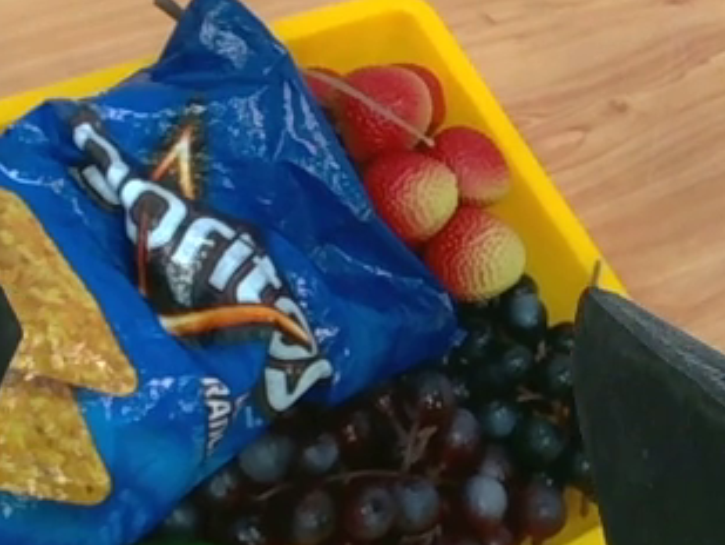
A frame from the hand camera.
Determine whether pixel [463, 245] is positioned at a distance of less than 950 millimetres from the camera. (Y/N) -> Y.
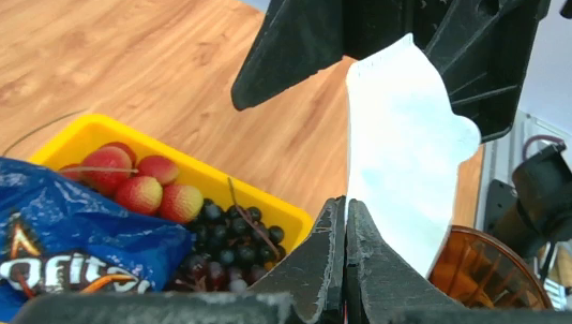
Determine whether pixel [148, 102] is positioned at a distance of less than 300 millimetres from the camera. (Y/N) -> N.
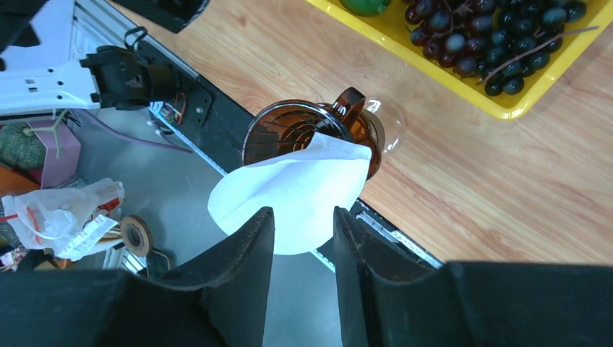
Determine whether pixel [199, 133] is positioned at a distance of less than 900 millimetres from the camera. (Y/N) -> Y.
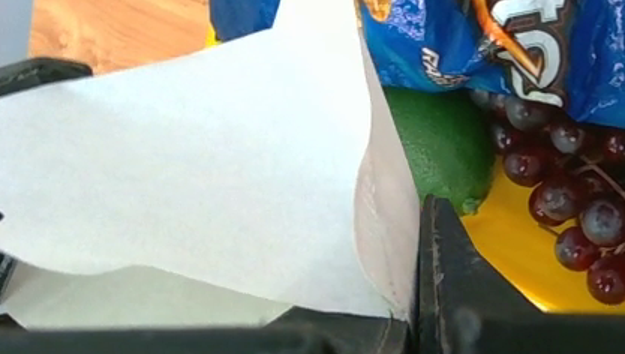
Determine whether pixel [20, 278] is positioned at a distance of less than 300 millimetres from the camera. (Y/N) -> Y.
